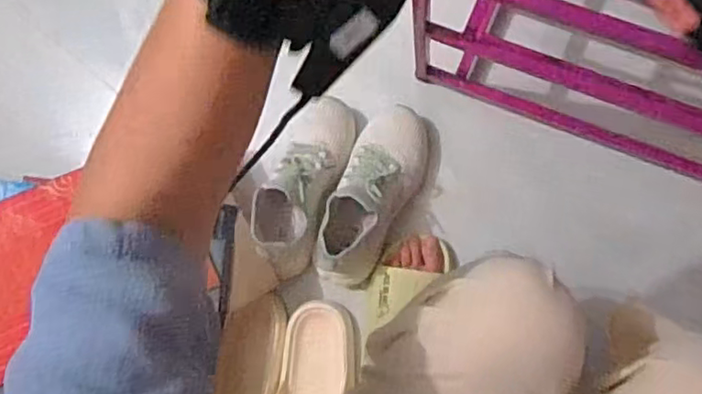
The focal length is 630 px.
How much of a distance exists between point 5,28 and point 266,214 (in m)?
0.946

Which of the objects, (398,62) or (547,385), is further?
(398,62)

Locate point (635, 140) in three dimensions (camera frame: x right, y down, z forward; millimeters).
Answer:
(369, -73, 818)

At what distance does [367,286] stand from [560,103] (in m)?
0.373

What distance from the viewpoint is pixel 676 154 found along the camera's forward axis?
2.563 ft

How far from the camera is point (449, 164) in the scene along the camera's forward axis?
982 millimetres

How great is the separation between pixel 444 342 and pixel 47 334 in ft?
0.831

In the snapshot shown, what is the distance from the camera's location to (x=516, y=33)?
2.978 feet

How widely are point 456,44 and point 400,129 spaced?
16.4 centimetres

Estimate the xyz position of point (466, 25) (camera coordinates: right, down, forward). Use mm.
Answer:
(131, -195, 715)

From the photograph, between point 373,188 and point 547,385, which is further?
point 373,188

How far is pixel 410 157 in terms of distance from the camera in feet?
2.806

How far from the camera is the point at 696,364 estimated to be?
16.70 inches

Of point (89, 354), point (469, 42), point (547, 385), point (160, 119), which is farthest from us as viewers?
point (469, 42)

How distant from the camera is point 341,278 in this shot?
0.884 metres

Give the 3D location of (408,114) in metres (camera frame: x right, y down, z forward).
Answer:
(0.079, -0.115, 0.873)

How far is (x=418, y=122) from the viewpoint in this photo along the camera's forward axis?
0.872 meters

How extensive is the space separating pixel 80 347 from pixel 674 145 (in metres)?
0.728

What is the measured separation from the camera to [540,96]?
895mm

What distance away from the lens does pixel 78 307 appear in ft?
0.940

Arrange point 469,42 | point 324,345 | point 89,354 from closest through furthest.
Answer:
point 89,354 → point 469,42 → point 324,345

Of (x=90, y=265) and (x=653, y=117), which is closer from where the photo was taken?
(x=90, y=265)

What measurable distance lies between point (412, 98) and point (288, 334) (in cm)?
39.2
